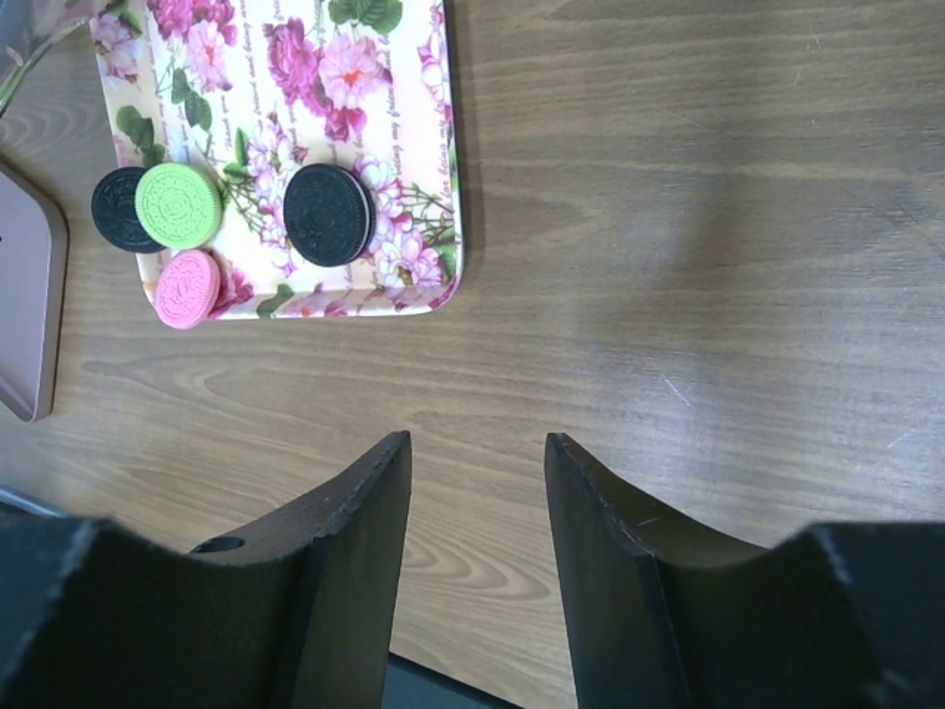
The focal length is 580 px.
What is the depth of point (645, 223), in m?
0.212
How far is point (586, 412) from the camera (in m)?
0.240
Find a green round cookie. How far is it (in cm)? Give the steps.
Pixel: (179, 207)
Edges: (136, 206), (220, 206)
Size in the image = 220 − 136 = 84 px
Physical size ≈ 4.6 cm
Distance = focal length × physical size / size in the image = 580 × 4.6 / 84 = 31.8 cm
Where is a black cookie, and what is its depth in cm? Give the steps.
Pixel: (327, 207)
Edges: (329, 164), (329, 266)
Size in the image = 266 − 164 = 102 px
Physical size ≈ 4.5 cm
Distance = focal length × physical size / size in the image = 580 × 4.5 / 102 = 25.6 cm
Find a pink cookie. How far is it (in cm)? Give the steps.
Pixel: (188, 287)
Edges: (169, 326), (206, 253)
Size in the image = √((206 − 169)² + (326 − 253)²) = 82 px
Physical size ≈ 4.5 cm
Distance = focal length × physical size / size in the image = 580 × 4.5 / 82 = 31.8 cm
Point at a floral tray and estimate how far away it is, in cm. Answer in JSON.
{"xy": [244, 89], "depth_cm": 27.9}
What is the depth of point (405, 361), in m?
0.277
